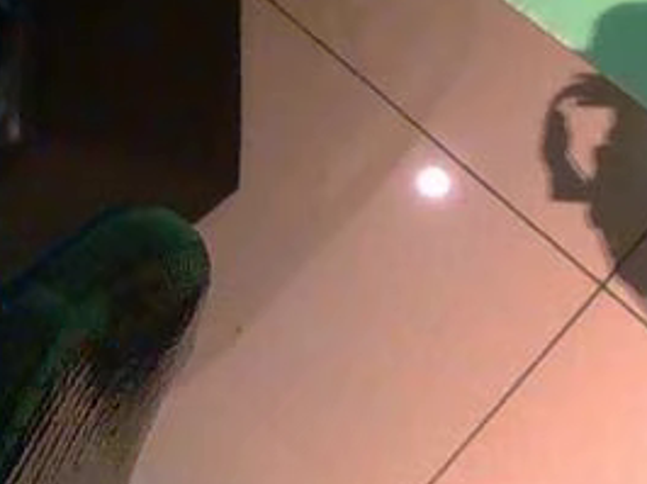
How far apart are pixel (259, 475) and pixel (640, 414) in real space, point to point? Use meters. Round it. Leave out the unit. 0.36
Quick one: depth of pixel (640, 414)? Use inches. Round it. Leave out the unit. 31
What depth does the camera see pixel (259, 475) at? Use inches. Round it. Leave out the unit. 37
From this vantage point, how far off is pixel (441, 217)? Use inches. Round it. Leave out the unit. 34
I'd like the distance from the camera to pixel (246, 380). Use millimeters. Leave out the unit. 952
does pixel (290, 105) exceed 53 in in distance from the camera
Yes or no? no
